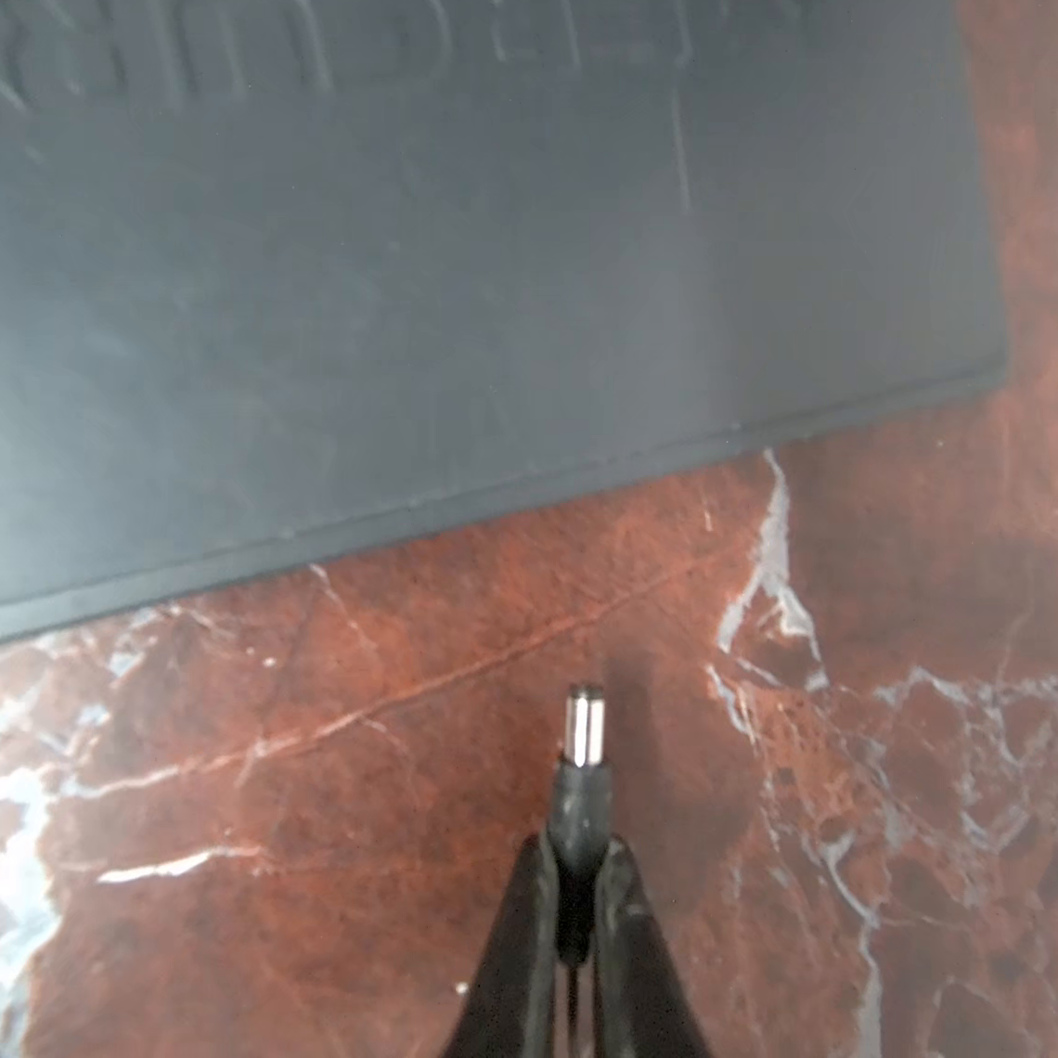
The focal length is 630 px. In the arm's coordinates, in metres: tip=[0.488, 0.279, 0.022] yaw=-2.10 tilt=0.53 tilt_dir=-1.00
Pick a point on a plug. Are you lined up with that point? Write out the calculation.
Plug: pixel (583, 741)
Spot straight below the gripper: (560, 864)
Error right in the picture ≈ 0.001 m
Error up in the picture ≈ 0.020 m
Picture right, in the arm's axes = (cos(yaw), sin(yaw)) = (cos(-2.10), sin(-2.10)) = (-0.505, -0.863)
Picture up, in the arm's axes = (-sin(yaw), cos(yaw)) = (0.863, -0.505)
Move = error right × picture right + error up × picture up = 0.001 × (-0.505, -0.863) + 0.020 × (0.863, -0.505) = (0.017, -0.011) m
Target = tip + move = (0.488, 0.279) + (0.017, -0.011) = (0.505, 0.268) m
Length of the move = √(0.017² + (-0.011)²) = 0.02025 m
Lined up (within 0.02 m)? 0.02025 ≥ 0.02, so no
